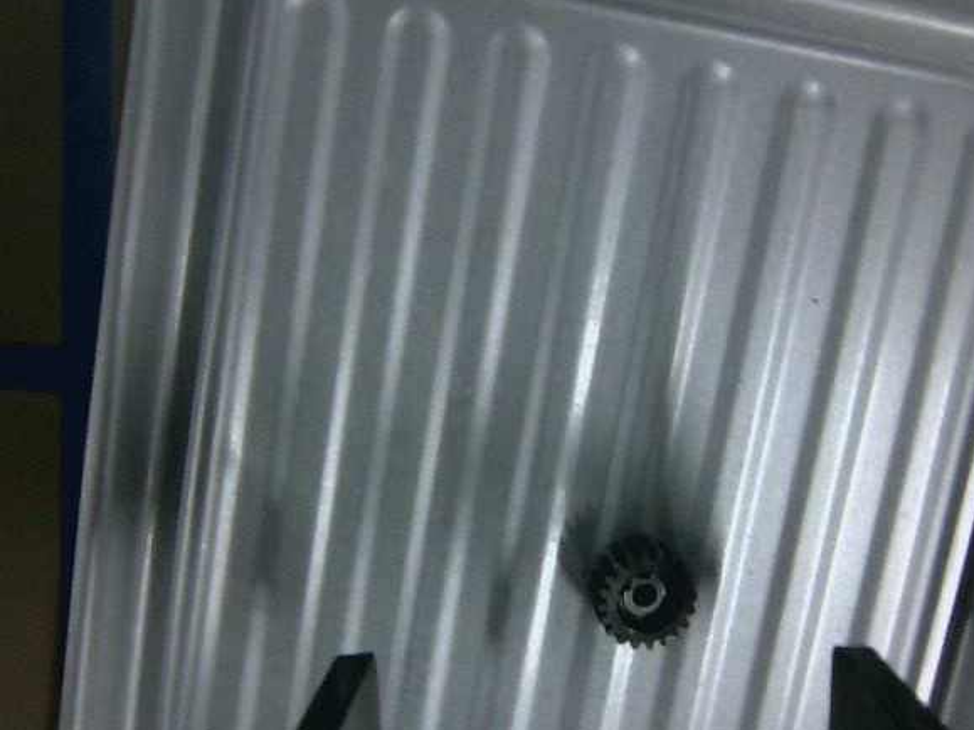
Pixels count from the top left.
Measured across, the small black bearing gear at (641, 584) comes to 0.9in.
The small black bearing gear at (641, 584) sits 6.5in from the camera.
